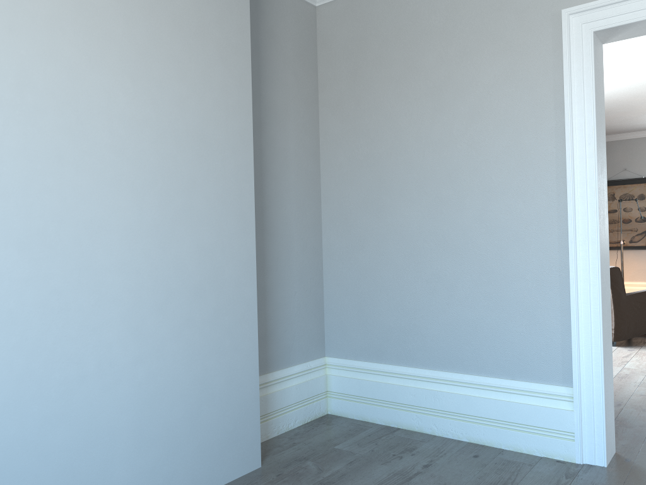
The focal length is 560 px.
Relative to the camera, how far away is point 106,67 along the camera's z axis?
7.04ft

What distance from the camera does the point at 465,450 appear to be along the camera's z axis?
2902 millimetres

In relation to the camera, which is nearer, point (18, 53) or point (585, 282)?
point (18, 53)

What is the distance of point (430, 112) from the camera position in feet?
10.5

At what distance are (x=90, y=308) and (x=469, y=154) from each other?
2.06 metres

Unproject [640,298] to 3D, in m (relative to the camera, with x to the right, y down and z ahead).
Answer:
(3.16, 0.59, 5.57)

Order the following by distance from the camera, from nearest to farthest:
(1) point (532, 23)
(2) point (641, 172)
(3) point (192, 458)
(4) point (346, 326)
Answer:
(3) point (192, 458) → (1) point (532, 23) → (4) point (346, 326) → (2) point (641, 172)

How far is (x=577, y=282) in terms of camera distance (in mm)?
2703

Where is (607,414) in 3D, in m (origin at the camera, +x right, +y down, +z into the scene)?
(1.36, 0.84, 2.69)

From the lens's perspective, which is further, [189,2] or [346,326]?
[346,326]

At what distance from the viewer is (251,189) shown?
2.76m

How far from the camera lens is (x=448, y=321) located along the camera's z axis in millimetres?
3137

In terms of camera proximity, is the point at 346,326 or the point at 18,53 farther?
the point at 346,326

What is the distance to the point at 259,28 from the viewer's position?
324cm

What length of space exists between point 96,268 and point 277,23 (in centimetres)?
198

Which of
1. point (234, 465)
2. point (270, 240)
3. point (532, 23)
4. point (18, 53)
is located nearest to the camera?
point (18, 53)

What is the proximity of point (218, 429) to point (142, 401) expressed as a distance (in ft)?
1.48

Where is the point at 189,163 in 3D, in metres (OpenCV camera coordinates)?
(-0.59, -0.33, 2.45)

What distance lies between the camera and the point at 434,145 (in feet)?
10.4

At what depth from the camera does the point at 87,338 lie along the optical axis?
6.73ft

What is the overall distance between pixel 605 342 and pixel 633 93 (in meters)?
4.90

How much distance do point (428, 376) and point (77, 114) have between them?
2253 millimetres

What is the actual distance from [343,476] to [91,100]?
1963 millimetres
